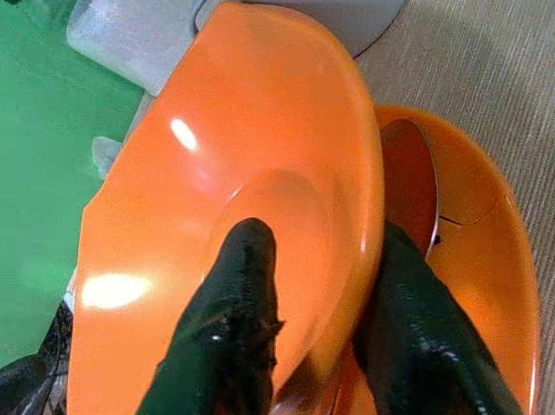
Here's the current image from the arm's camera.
Length of the straight line joining point (535, 392) and point (550, 23)?
1. 12.2 centimeters 2. 23.1 centimeters
1.
Length of the straight line joining point (74, 122) and point (178, 179)?
1. 14.9 centimeters 2. 21.7 centimeters
2.
Length of the straight line joining point (250, 272) and point (107, 248)?
1. 18.7 centimeters 2. 2.7 centimeters 3. 9.8 centimeters 4. 5.1 centimeters
1.
Figure out whether point (250, 272) or point (178, 179) is nearer the camera.
1. point (250, 272) 2. point (178, 179)
1.
In this image, is point (550, 23) over 6.2 centimeters away from the camera?
1. Yes 2. No
1.
how much farther is point (74, 122) compared to point (107, 248)
1. 36.6 centimeters 2. 13.9 centimeters 3. 22.5 centimeters 4. 8.6 centimeters
2.
distance camera point (535, 392)
1. 17.9 centimeters 2. 9.6 centimeters
2.
Depth of point (554, 337) from the viewer?
1. 1.0 centimeters 2. 10.0 centimeters 3. 4.6 centimeters 4. 2.2 centimeters
2.
